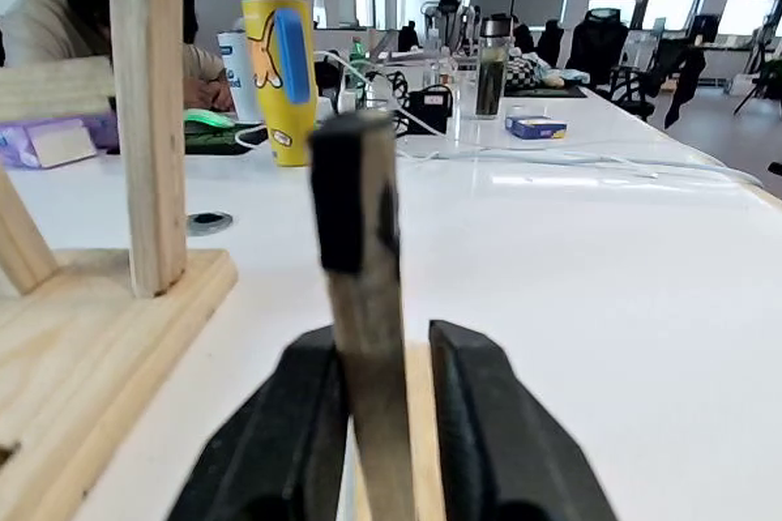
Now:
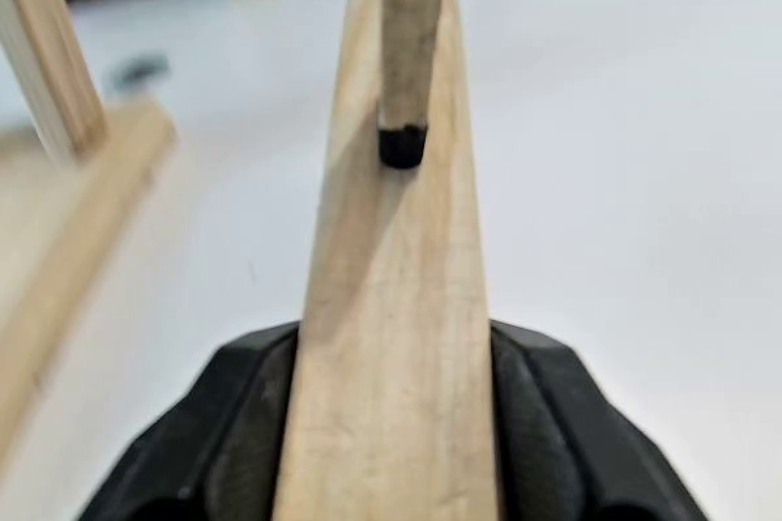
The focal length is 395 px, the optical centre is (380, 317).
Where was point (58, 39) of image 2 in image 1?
[174, 206]
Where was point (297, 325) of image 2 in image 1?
on the gripper
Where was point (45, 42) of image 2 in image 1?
[165, 208]
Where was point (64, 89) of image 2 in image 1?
[167, 241]
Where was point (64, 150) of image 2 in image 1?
[148, 285]
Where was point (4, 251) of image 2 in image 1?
[77, 366]
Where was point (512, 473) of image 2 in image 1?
on the gripper
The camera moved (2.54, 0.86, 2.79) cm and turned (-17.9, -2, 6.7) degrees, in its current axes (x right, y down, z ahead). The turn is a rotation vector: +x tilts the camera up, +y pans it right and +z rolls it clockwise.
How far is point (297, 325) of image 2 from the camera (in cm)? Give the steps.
Same point in image 1: it moves with the camera, so can't triangulate
Depth by eye ≈ 8.8 cm
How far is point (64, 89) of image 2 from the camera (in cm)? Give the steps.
Same point in image 1: (167, 241)
Lens distortion: small
Corrected for the turn = (167, 241) rotated by (17.9, 2, -6.7) degrees = (147, 132)
Shift in x = 147 - 64 = 83 px
Pixels from centre = 147 - 380 = -233 px
Depth = (focal length × move right - pixels from centre × move ahead) / shift = (395 × 2.54 - (-233) × 2.79) / 83 = (1003.3 - (-650.07)) / 83 = 1653.37 / 83 = 19.9 cm
